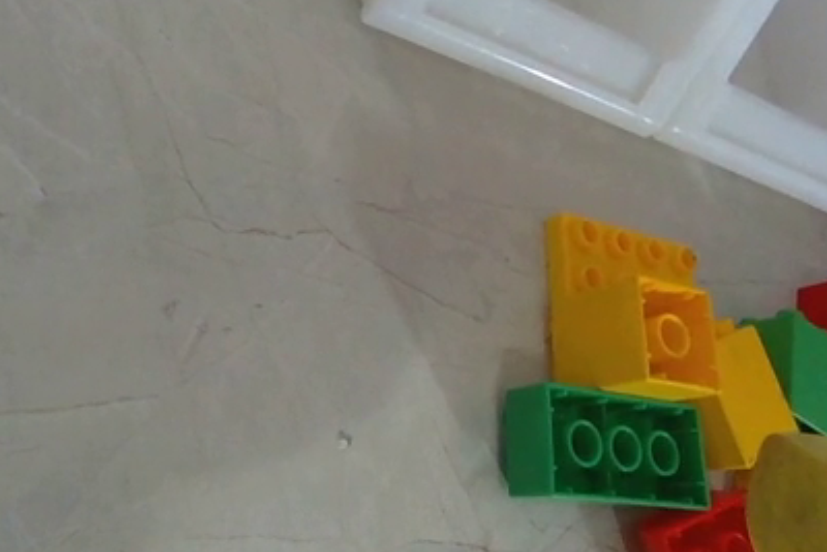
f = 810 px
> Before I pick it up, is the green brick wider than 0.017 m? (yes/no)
Yes
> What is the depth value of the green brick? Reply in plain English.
The distance from the camera to the green brick comes out to 0.24 m.
